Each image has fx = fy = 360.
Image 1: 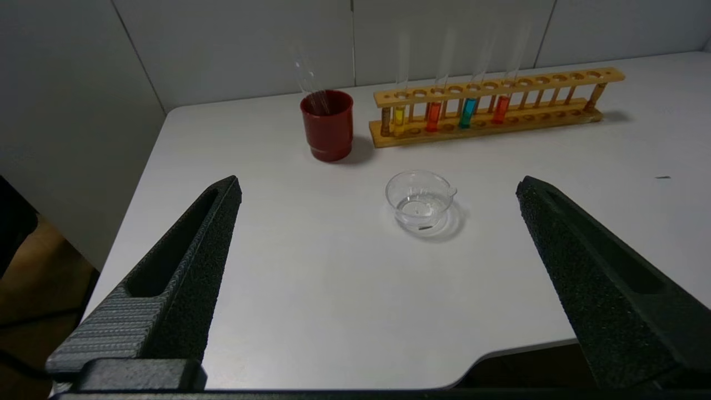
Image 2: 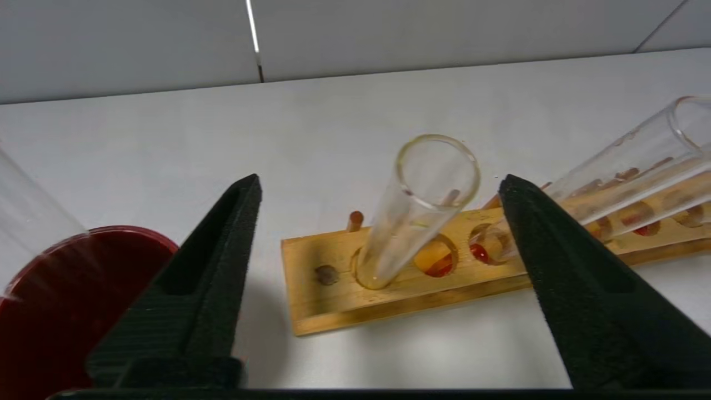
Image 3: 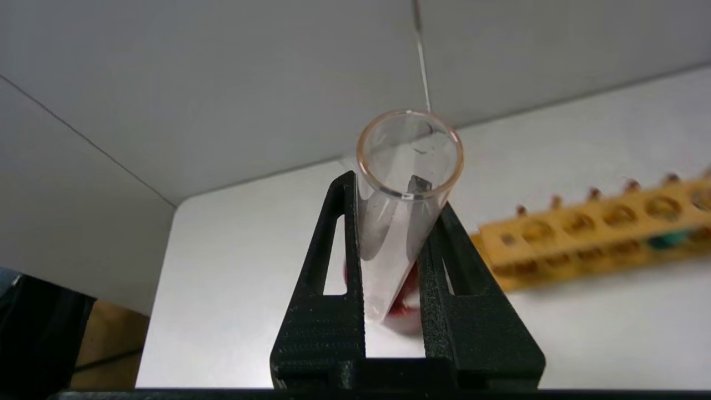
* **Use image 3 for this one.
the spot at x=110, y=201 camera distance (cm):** 55.3
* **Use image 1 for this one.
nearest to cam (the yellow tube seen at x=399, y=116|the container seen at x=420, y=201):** container
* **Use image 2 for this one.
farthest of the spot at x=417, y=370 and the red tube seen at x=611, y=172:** spot at x=417, y=370
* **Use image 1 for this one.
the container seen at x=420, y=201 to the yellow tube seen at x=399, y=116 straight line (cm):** 16.0
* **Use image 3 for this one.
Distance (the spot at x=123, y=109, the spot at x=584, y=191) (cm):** 52.0
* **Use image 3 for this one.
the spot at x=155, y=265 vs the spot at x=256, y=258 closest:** spot at x=256, y=258
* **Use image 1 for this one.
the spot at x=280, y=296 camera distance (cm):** 41.9
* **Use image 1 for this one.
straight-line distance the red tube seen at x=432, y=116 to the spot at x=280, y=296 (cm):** 37.0
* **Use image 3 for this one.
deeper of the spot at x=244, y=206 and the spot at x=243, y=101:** spot at x=244, y=206
